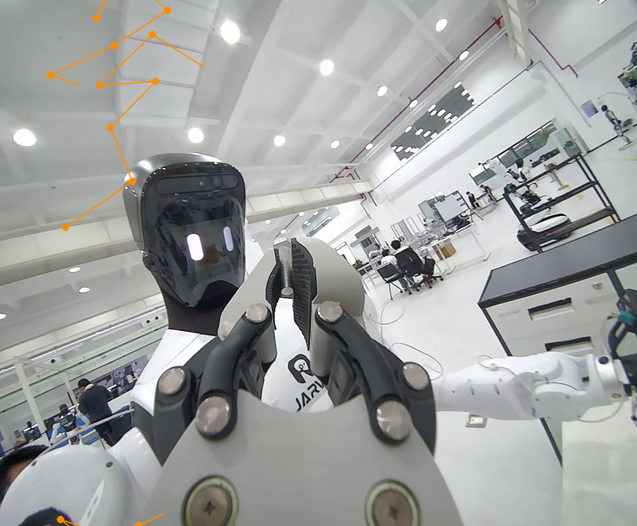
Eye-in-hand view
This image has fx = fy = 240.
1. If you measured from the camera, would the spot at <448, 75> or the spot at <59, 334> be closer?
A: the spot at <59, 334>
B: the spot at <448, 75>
A: the spot at <59, 334>
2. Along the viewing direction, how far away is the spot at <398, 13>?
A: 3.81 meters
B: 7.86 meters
A: 3.81 meters
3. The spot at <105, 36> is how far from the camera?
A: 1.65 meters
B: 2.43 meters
B: 2.43 meters
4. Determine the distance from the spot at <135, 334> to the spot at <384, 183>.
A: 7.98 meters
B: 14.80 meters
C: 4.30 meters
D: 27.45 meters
A: 7.98 meters
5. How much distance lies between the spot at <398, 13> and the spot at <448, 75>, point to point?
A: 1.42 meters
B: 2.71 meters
B: 2.71 meters
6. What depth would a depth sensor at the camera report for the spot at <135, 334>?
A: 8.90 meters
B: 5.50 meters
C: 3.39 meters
B: 5.50 meters
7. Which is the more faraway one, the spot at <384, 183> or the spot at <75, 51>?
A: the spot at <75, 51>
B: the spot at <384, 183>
B: the spot at <384, 183>
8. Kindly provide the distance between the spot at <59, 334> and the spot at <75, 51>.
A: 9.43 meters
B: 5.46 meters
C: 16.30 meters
B: 5.46 meters
